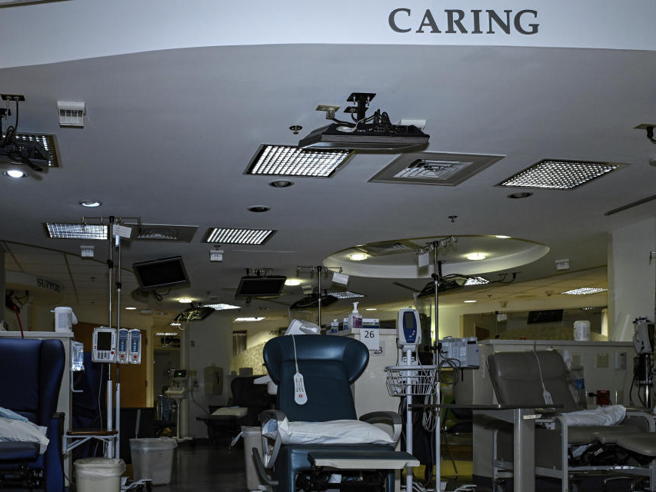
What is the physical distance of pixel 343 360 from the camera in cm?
504

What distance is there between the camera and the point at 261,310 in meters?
17.8

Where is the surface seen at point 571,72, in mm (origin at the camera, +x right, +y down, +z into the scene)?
(1399, -995, 4287)

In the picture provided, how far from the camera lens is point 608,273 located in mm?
8909

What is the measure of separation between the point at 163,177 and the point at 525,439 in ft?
12.1

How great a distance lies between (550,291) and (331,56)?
11.7 metres

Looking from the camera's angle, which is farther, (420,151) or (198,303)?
(198,303)

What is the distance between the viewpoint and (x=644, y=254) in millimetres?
8268

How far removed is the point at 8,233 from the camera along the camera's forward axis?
8.65 meters

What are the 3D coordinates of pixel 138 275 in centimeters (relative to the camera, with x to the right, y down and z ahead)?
(-252, 39, 997)

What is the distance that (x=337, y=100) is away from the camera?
4.67 metres

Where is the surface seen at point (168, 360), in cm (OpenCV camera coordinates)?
(-626, 449, 2940)

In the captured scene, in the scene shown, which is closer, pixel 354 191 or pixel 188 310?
pixel 354 191

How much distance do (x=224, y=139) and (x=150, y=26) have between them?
60.2 inches

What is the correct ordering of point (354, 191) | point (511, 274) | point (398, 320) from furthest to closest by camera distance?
point (511, 274) > point (354, 191) > point (398, 320)

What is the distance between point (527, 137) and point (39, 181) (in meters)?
4.11

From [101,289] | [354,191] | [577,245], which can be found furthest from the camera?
[101,289]

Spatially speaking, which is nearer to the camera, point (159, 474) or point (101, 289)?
point (159, 474)

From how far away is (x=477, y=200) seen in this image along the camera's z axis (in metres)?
7.34

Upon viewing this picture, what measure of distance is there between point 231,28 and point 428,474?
436cm

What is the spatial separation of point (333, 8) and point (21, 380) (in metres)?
3.34

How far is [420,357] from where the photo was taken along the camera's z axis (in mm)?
6995

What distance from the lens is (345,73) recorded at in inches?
168
